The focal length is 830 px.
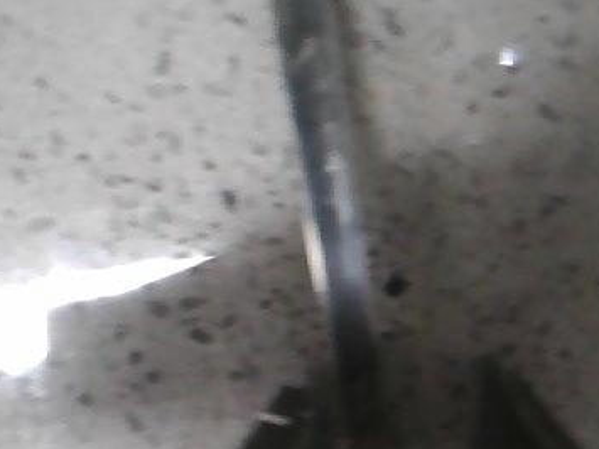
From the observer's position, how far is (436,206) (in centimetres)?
11.7

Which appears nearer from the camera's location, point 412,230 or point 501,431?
point 501,431

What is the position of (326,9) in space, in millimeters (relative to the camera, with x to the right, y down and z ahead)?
(4, -29, 112)

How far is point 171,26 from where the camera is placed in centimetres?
11.4

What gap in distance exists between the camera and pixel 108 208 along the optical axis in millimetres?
120

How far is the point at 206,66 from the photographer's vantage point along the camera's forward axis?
0.378 ft

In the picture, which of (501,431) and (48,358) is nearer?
(501,431)

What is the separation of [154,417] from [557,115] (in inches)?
2.87

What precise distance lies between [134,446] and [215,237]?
34 mm

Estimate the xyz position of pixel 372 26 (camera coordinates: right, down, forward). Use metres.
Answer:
(0.010, -0.027, 0.112)

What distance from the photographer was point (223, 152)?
11.7cm

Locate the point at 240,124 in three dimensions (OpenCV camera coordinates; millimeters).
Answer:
(-8, -14, 116)

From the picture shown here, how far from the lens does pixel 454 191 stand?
0.380 feet

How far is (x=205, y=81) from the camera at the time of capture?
11.6 cm

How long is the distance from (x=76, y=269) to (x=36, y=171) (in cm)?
1.5

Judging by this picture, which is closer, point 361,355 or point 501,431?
point 501,431

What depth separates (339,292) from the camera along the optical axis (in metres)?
0.120

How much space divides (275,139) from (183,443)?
4.7 centimetres

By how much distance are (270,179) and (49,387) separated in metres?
0.044

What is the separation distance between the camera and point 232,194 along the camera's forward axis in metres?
0.118

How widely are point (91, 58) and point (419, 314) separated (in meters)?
0.058
